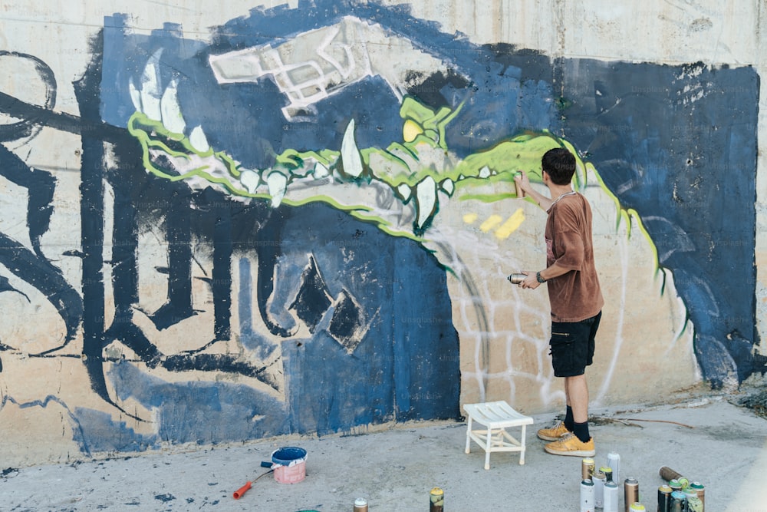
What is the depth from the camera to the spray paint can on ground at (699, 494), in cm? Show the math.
Edges: (692, 483), (704, 511)
Real span across the line of sight ≈ 14.6 cm
Apparent span = √((704 - 692)² + (511 - 483)²) = 30 px
Focal length ≈ 670 px
Depth = focal length · real span / apparent span = 670 · 14.6 / 30 = 326.1 cm
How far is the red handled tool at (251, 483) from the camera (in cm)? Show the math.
Edges: (232, 495), (272, 463)
Real span across the line of sight ≈ 26.6 cm
Apparent span = √((272 - 232)² + (495 - 463)²) = 51 px
Depth = focal length · real span / apparent span = 670 · 26.6 / 51 = 349.5 cm
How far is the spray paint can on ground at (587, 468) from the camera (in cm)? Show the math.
Edges: (588, 457), (588, 479)
Real span across the line of sight ≈ 11.1 cm
Apparent span = 479 - 457 = 22 px
Depth = focal length · real span / apparent span = 670 · 11.1 / 22 = 338.0 cm
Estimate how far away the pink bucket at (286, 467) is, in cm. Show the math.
Edges: (289, 446), (289, 484)
Real span across the line of sight ≈ 20.5 cm
Apparent span = 484 - 446 = 38 px
Depth = focal length · real span / apparent span = 670 · 20.5 / 38 = 361.4 cm
